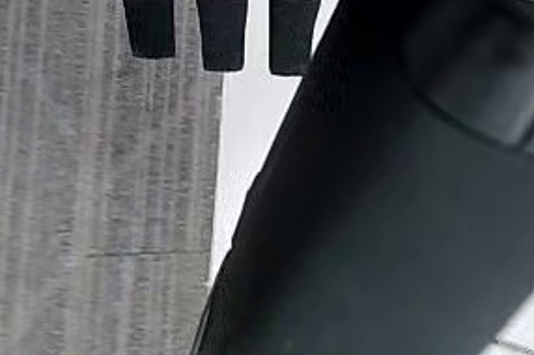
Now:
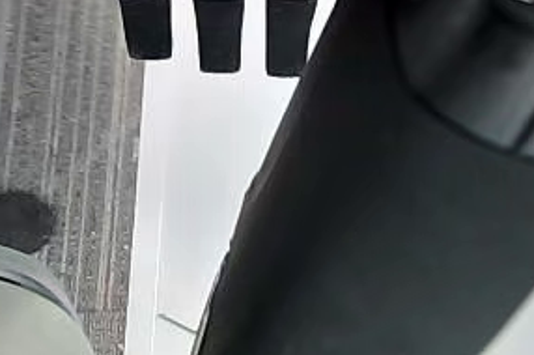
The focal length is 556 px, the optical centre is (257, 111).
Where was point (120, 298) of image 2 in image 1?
[206, 242]
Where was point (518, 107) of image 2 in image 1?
on the gripper
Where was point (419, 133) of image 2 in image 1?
on the gripper
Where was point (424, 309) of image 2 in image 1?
on the gripper
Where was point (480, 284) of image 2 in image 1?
on the gripper
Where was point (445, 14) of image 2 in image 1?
on the gripper
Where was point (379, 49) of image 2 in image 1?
on the gripper
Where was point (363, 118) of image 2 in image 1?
on the gripper
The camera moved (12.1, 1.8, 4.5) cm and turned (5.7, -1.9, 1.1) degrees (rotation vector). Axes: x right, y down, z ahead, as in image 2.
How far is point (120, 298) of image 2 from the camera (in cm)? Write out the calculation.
Same point in image 1: (206, 242)
Lens distortion: small
With the camera's turn undone = (206, 242) rotated by (-5.7, 1.9, -1.1) degrees = (226, 302)
Disparity in x = 226 - 120 = 106 px
Pixels from centre = 226 - 257 = -31 px
Depth = (focal length · move right - pixels from centre · move ahead) / disparity = (556 · 12.1 - (-31) · 4.5) / 106 = (6727.6 - (-139.5)) / 106 = 6867.1 / 106 = 64.8 cm
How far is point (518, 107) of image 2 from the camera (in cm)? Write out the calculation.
Same point in image 1: it moves with the camera, so can't triangulate
Estimated depth ≈ 4.9 cm
